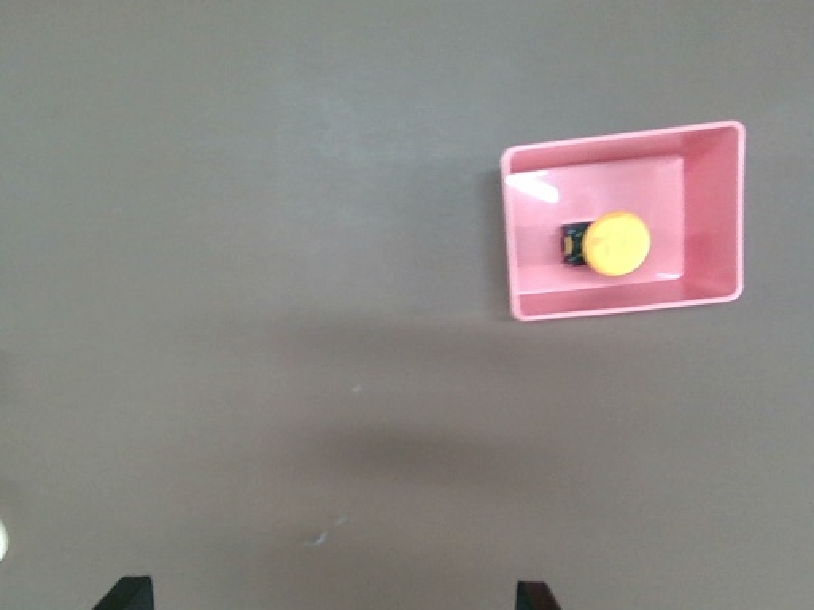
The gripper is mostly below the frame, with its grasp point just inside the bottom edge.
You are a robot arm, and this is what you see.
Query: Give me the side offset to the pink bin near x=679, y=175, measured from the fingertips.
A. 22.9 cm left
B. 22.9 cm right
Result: B
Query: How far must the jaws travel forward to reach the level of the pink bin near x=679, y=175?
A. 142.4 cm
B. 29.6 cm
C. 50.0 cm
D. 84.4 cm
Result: B
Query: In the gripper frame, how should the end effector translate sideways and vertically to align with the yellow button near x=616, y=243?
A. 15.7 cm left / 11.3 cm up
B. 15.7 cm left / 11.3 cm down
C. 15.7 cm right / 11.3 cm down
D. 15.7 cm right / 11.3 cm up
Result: D
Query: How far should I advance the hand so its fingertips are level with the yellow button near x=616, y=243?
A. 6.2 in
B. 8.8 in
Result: B
